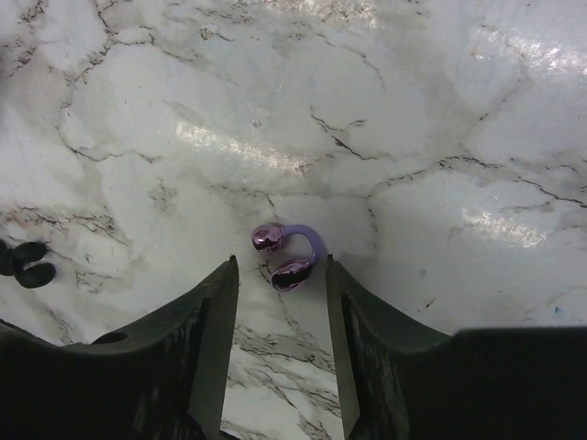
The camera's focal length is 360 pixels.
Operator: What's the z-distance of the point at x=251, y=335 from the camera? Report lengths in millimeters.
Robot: 183 mm
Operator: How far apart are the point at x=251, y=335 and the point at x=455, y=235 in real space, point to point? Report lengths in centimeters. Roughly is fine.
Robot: 11 cm
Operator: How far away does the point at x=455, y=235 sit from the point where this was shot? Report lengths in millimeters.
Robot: 134 mm
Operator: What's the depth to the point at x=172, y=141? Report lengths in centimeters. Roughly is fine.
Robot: 16 cm
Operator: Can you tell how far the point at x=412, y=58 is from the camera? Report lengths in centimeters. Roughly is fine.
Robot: 12 cm
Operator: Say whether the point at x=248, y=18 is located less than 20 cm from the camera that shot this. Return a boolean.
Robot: True
